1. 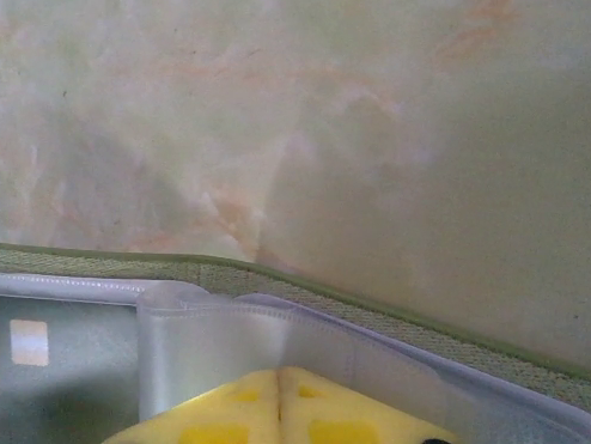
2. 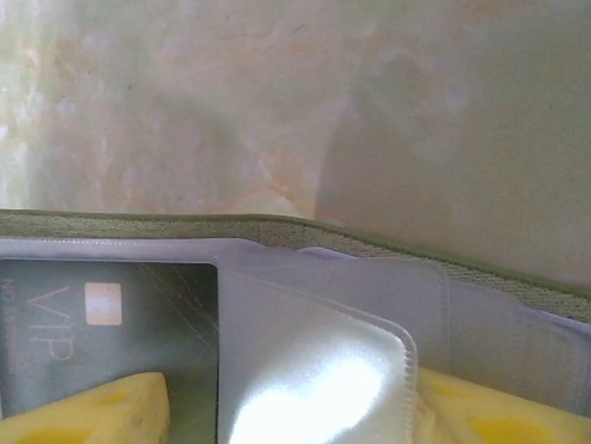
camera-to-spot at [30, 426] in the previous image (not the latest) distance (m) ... 0.110
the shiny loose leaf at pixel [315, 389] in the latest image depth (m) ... 0.091
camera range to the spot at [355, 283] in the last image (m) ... 0.101
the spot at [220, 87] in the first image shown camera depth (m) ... 0.103
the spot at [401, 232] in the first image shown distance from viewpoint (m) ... 0.085
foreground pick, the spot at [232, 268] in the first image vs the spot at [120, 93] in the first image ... spot at [232, 268] in the first image
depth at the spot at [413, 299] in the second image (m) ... 0.097
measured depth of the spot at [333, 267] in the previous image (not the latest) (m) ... 0.094
